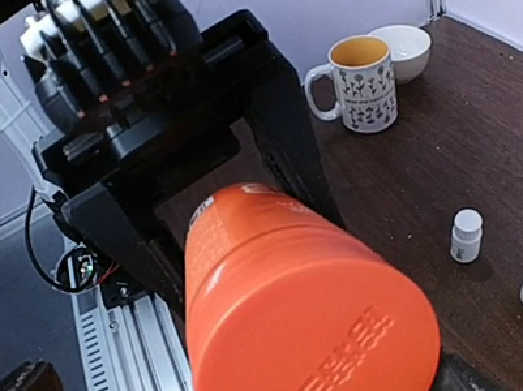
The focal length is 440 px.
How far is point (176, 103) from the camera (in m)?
0.15
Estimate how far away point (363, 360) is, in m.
0.08
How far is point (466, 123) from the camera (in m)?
0.58
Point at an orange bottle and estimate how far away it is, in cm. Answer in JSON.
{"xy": [313, 339], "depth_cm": 7.5}
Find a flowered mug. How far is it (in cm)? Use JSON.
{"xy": [360, 68], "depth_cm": 54.9}
